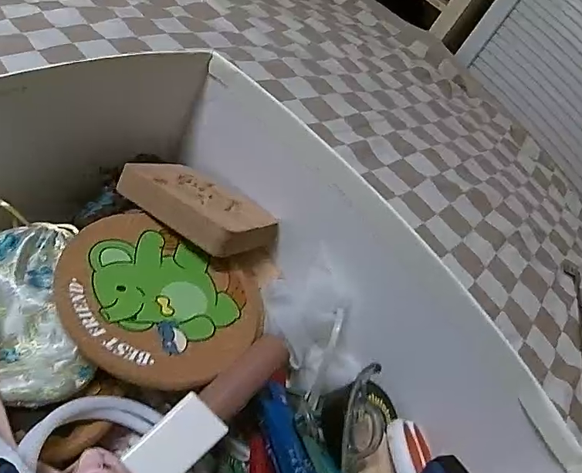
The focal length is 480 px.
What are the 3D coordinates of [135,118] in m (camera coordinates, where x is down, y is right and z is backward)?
(-0.070, -0.085, -0.254)

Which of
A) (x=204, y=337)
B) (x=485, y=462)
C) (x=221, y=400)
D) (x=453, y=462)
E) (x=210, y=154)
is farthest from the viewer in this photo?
(x=210, y=154)

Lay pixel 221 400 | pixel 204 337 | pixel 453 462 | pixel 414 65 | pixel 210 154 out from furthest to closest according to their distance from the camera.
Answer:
pixel 414 65, pixel 210 154, pixel 204 337, pixel 221 400, pixel 453 462

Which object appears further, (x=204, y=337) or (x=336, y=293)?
(x=336, y=293)

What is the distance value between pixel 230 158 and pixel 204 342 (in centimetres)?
12.6

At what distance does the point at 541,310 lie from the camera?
0.456m

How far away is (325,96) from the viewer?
0.544 metres

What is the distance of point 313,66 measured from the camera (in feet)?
1.932

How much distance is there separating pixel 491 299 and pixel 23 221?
39.9 centimetres

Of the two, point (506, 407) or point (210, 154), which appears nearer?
point (506, 407)

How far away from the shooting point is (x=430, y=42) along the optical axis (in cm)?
89.0

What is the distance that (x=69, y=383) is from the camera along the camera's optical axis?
0.172m

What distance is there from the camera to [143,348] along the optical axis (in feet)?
0.594

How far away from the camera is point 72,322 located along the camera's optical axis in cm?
17.4

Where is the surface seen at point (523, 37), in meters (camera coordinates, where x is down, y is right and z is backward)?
(-0.431, 0.492, -0.847)

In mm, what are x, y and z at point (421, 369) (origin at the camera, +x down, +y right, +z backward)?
(67, 70, -238)

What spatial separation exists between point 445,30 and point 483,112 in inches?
9.84

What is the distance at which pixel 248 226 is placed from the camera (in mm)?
238

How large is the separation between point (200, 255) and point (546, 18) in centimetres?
93.8

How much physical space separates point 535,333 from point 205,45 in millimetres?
463

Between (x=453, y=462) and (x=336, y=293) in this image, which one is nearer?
(x=453, y=462)

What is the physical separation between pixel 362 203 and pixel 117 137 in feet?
0.457

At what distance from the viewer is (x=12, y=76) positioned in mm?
177
